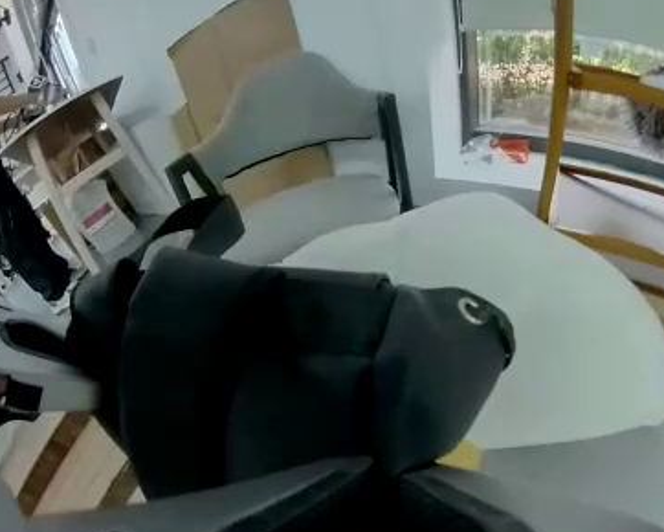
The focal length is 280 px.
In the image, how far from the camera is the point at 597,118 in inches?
22.70

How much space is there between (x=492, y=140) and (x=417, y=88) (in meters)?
0.336

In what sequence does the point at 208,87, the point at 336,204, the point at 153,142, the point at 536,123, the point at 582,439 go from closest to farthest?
the point at 582,439 → the point at 336,204 → the point at 536,123 → the point at 208,87 → the point at 153,142

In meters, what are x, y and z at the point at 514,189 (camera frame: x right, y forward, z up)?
(0.445, 0.606, 0.209)

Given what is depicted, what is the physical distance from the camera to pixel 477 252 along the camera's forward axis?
14.64 inches

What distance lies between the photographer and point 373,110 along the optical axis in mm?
663

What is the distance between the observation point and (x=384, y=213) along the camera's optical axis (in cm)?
52.9

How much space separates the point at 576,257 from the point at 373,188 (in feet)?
1.487

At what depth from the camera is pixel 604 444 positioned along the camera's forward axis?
0.216 metres

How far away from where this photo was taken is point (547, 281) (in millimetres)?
308

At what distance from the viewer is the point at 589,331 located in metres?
0.260

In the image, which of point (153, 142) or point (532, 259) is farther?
point (153, 142)

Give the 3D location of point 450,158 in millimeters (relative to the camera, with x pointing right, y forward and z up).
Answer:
(342, 778, 334)

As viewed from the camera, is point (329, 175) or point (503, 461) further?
point (329, 175)

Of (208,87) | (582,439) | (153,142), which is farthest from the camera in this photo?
(153,142)

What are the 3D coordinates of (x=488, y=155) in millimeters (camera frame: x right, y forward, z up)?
(442, 726, 344)

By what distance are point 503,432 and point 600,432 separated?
143 mm

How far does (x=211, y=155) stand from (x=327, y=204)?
1.170 feet

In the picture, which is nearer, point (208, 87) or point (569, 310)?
point (569, 310)

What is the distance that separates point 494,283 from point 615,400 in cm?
24.0

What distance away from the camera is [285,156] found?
89.1 cm

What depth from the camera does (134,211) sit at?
6.889 feet

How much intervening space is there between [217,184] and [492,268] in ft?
2.307
